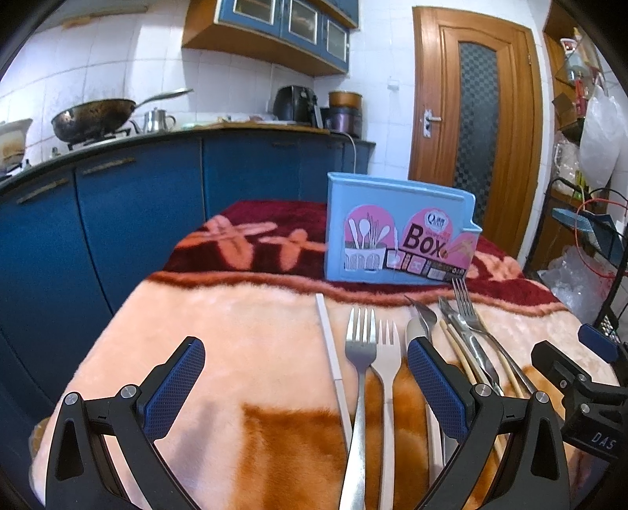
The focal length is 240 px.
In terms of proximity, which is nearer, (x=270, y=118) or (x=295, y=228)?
(x=295, y=228)

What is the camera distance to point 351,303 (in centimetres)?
22.0

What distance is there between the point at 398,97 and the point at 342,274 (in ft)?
5.190

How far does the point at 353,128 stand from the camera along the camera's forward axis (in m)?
1.329

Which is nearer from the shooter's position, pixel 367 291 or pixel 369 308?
pixel 369 308

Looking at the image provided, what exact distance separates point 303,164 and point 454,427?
1075 millimetres

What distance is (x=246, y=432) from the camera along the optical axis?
0.111 meters

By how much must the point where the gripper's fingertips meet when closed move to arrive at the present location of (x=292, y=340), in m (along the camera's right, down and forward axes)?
(-0.012, 0.020, 0.047)

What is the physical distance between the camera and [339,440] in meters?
0.110

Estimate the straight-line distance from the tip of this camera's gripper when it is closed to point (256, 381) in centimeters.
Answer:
5.3

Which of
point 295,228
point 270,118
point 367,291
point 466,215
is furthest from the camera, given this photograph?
point 270,118

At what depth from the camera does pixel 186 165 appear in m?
0.580

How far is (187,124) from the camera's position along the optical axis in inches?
34.61

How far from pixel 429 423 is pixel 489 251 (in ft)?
1.252

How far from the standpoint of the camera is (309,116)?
1134mm

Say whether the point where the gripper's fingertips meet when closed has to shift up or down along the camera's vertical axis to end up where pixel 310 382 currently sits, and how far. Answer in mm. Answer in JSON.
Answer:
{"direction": "down", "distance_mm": 40}

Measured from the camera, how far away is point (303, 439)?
0.110 m

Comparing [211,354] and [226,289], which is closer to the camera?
[211,354]

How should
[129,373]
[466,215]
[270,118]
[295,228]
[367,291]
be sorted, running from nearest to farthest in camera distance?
[129,373] < [367,291] < [466,215] < [295,228] < [270,118]

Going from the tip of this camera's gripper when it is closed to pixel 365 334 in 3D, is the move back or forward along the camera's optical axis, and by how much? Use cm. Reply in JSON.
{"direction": "forward", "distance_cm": 5.2}

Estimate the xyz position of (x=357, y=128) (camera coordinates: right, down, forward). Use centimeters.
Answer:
(31.2, -90.1, 135.4)

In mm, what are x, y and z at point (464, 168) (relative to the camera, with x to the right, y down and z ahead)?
(932, -597, 1145)

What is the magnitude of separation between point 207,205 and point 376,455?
750 mm

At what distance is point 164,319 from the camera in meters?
0.183

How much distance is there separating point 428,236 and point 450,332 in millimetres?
103

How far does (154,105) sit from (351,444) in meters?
1.268

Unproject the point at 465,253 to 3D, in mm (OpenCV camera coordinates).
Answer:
(188, -18, 247)
